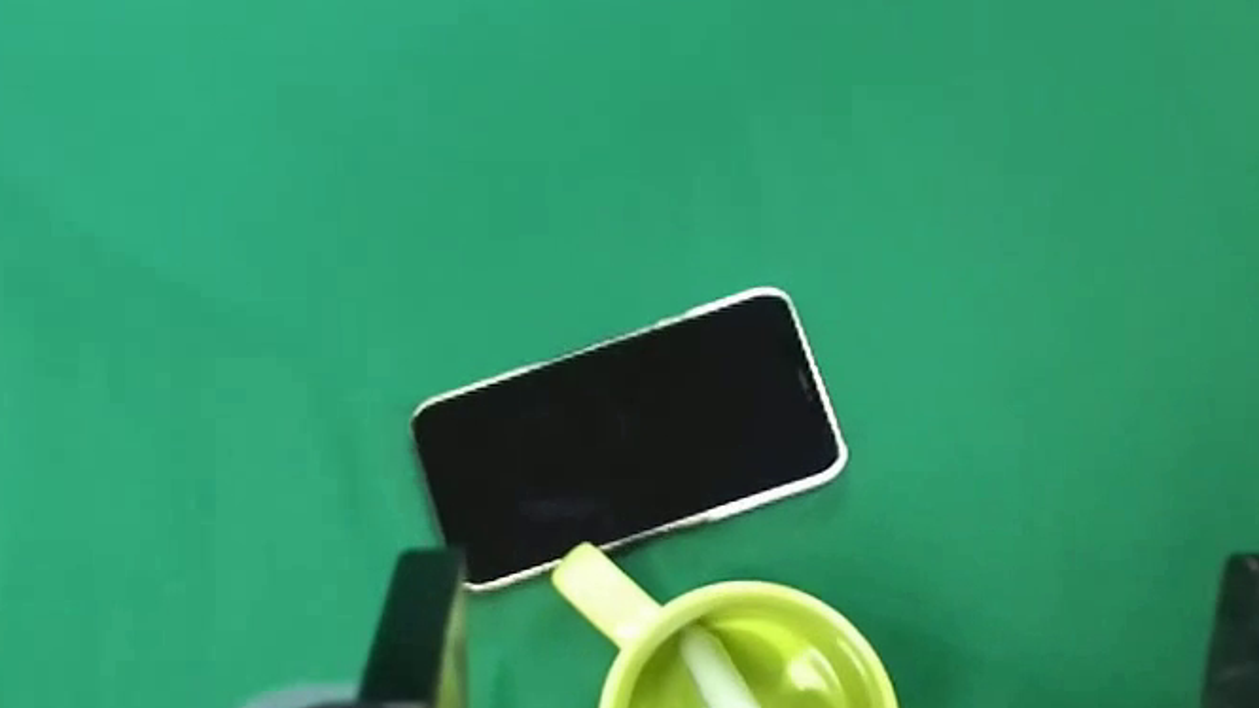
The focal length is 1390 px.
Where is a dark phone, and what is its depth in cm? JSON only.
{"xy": [659, 430], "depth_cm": 50.0}
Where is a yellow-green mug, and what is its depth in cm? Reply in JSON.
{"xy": [811, 667], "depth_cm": 45.0}
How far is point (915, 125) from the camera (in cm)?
51.8
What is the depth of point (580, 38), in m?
0.54
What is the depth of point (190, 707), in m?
0.51
